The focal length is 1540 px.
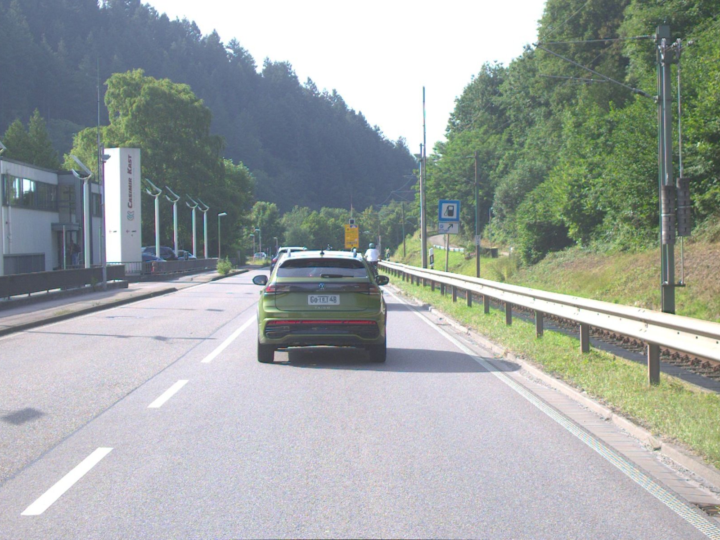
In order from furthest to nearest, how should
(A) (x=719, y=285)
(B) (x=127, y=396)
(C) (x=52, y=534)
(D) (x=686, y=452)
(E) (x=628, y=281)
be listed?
1. (E) (x=628, y=281)
2. (A) (x=719, y=285)
3. (B) (x=127, y=396)
4. (D) (x=686, y=452)
5. (C) (x=52, y=534)

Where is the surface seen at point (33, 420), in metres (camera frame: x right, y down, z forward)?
(-2.83, 1.29, 13.37)

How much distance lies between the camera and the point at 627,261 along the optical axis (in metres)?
67.2

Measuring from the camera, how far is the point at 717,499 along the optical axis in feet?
31.3

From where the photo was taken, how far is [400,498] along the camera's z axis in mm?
9504

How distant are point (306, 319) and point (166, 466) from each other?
8.68 metres

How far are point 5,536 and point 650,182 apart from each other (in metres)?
55.9

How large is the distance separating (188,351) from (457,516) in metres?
13.5

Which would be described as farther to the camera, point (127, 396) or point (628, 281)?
point (628, 281)

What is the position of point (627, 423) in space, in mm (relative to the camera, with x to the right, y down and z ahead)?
(2311, 1321, 13367)

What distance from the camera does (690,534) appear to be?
8.26m

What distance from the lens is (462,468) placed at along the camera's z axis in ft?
35.1

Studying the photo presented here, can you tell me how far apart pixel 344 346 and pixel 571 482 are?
30.6ft

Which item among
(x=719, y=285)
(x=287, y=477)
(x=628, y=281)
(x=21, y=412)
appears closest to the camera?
(x=287, y=477)

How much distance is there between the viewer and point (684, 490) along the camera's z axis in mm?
9909

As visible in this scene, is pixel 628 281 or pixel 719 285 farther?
pixel 628 281

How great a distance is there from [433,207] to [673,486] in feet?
136

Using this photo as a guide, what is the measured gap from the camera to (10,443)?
11875 millimetres

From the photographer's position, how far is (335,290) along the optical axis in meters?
19.3

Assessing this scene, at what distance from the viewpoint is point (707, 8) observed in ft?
234

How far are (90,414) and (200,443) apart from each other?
230 cm

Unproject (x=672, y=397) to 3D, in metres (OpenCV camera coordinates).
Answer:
(2.79, 1.13, 13.78)

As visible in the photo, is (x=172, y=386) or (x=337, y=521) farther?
(x=172, y=386)
